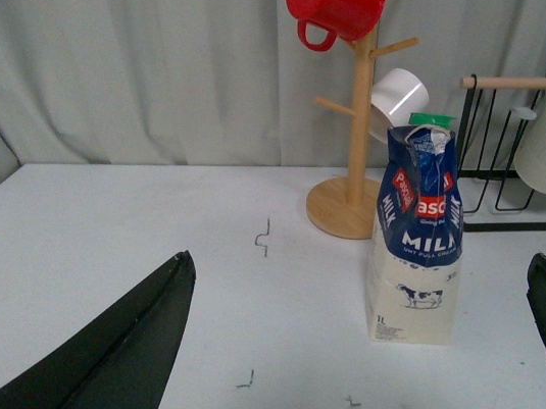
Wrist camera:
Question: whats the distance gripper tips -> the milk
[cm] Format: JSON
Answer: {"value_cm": 20.5}

